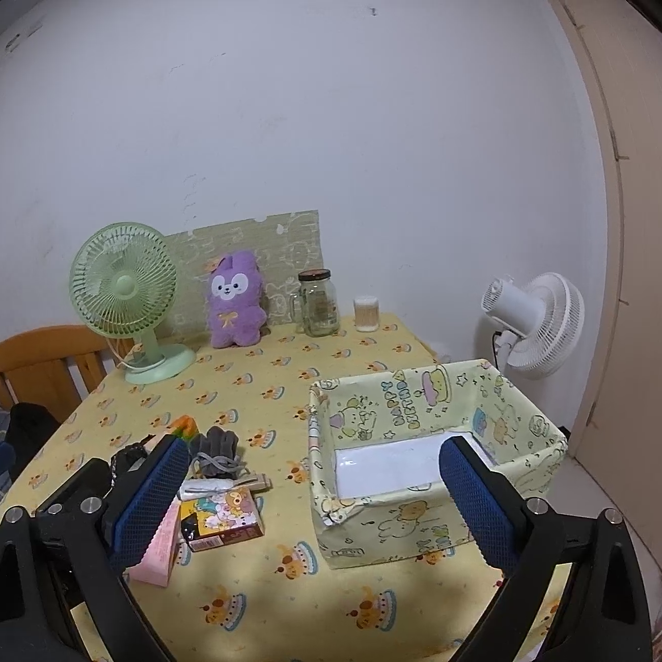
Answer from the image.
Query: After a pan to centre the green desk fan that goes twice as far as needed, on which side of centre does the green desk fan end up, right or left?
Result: right
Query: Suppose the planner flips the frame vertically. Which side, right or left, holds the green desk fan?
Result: left
